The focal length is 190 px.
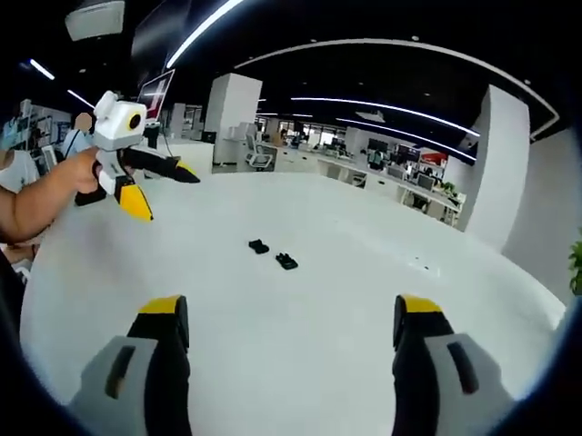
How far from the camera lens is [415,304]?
8.0 centimetres

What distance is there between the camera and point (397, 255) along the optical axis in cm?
32.9

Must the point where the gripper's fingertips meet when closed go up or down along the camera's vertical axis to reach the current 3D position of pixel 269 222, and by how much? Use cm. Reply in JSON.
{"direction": "up", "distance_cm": 4.9}

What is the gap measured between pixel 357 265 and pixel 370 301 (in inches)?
2.99

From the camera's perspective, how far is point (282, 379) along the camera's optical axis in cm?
11.0

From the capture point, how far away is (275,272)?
236 mm

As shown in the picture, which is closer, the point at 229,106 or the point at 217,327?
the point at 217,327

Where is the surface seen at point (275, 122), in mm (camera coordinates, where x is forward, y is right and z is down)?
(5114, -414, -2792)

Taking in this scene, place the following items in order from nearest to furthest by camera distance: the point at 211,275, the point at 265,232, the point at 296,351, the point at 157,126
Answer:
the point at 296,351, the point at 211,275, the point at 265,232, the point at 157,126

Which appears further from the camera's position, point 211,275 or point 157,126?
point 157,126

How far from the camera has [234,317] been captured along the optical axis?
159 millimetres

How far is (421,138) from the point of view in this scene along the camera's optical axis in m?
3.80

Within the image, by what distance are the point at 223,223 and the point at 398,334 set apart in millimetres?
309

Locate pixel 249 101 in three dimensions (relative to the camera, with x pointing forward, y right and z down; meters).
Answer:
(4.278, -1.052, -3.038)

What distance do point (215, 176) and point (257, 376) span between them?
0.62 meters

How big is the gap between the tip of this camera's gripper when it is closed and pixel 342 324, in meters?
0.08

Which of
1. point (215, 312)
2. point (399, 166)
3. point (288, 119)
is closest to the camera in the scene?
point (215, 312)

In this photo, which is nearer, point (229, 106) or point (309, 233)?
point (309, 233)

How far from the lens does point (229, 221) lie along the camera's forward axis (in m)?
0.34

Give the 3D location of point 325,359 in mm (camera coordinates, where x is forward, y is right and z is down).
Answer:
(132, 30, 121)

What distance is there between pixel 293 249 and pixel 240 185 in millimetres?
347

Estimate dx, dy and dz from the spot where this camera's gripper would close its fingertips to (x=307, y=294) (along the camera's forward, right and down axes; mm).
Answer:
(79, 9, 31)

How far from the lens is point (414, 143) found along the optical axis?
13.244 feet

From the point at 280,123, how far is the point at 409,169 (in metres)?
3.65

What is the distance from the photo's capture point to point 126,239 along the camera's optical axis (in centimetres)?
21.3

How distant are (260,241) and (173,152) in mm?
1870

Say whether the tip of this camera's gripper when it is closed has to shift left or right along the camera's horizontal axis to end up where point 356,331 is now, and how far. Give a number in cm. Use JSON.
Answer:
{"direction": "right", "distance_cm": 5.6}
